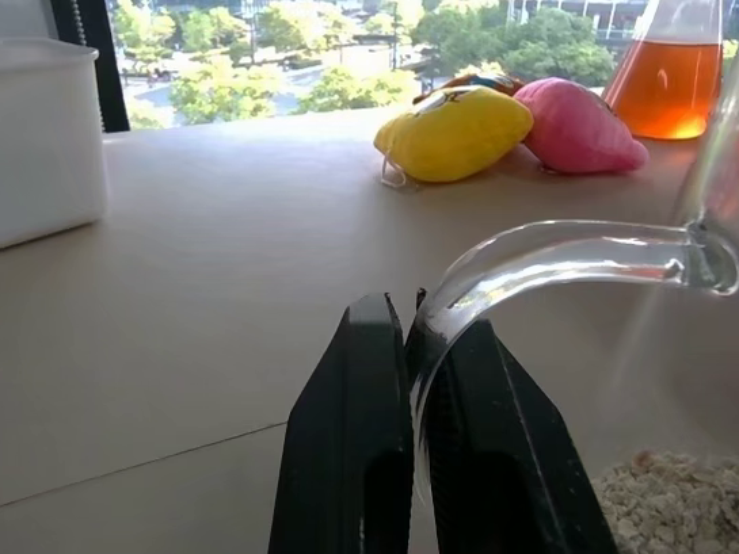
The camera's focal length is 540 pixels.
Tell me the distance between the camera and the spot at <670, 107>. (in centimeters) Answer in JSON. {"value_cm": 42.0}
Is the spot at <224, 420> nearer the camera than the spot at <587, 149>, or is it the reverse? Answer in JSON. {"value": "spot at <224, 420>"}
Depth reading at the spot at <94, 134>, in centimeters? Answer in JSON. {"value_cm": 27.0}
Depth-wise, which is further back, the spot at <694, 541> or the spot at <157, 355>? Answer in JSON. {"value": "spot at <157, 355>"}
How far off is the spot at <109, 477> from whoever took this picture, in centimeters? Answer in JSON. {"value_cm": 14.8}
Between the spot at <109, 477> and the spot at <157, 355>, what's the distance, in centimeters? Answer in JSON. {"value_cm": 5.7}
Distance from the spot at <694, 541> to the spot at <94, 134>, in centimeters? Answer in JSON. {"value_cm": 30.2}
